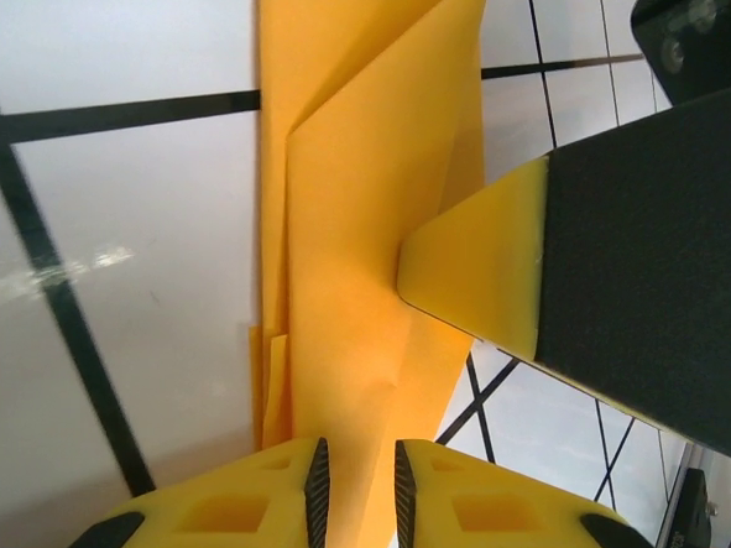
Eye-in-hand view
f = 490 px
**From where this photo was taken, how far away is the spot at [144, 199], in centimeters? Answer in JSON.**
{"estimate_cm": 8.1}

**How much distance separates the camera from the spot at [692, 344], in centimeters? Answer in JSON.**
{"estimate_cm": 6.5}

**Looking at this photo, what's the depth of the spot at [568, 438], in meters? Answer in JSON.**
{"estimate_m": 0.213}

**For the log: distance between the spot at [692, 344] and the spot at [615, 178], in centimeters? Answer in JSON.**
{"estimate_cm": 2.6}

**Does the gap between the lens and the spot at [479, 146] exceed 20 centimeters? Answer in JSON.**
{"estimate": false}

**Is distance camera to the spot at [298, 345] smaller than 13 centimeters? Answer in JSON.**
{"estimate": true}

